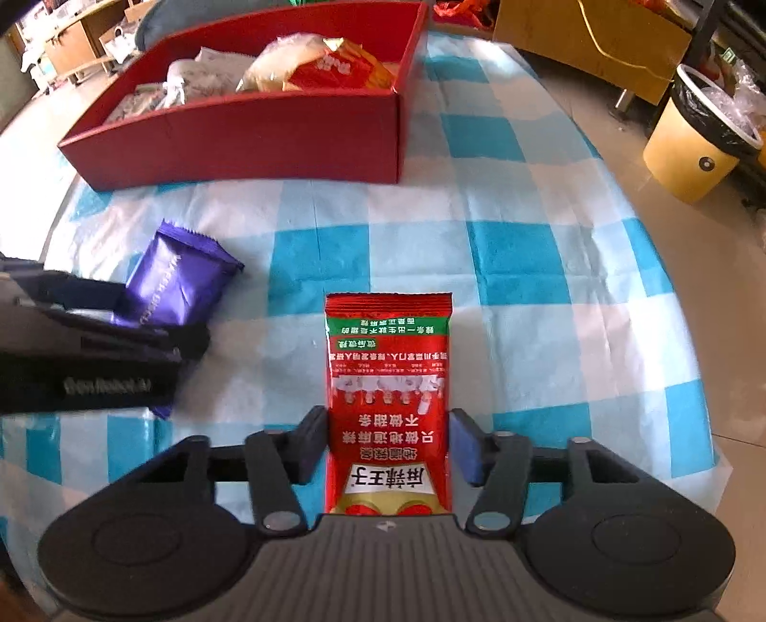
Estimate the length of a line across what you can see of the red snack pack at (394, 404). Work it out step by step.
Physical span ≈ 4.8 cm
Edge pixels: (328, 404), (447, 404)
Apparent span = 447 - 328 = 119 px
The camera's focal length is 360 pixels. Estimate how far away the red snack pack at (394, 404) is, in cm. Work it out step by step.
Depth = focal length * physical span / apparent span = 360 * 4.8 / 119 = 14.5 cm
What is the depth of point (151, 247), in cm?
18.3
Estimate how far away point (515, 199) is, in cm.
20.6
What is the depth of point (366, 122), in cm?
16.4
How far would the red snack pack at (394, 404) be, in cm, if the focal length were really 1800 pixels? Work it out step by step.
Depth = focal length * physical span / apparent span = 1800 * 4.8 / 119 = 72.6 cm
